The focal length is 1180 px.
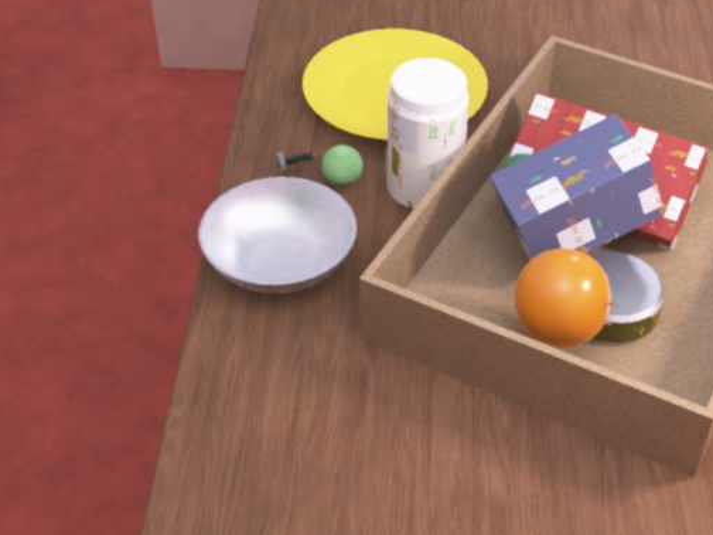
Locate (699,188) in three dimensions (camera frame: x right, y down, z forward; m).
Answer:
(0.338, -0.077, 1.148)

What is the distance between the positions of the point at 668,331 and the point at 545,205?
15.9cm

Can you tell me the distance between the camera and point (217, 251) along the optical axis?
1.07 metres

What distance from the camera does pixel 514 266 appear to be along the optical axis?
1076 millimetres

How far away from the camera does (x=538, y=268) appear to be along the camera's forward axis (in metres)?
0.94

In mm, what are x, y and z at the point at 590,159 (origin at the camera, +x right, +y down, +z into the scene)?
(199, -92, 999)

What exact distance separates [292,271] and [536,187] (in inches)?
9.26

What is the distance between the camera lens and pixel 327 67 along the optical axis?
128.3cm

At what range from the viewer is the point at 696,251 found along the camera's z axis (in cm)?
108.7

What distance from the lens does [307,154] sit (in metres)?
1.18

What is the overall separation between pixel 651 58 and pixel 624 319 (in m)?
0.44

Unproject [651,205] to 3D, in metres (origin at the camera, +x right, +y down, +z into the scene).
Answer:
(0.255, -0.053, 1.012)

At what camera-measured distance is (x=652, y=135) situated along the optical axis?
107.4cm

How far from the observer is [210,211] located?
107.9 cm

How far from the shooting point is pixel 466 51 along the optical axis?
129.7cm

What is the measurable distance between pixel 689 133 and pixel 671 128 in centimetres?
2.0
